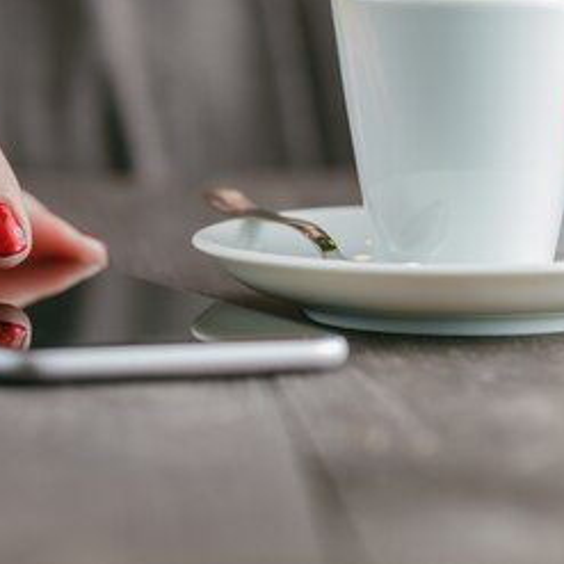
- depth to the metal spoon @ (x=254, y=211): 83.0 centimetres
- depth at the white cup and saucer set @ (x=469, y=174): 75.9 centimetres
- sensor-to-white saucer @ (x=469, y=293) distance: 70.9 centimetres
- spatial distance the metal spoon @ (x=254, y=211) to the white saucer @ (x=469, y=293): 13.2 centimetres
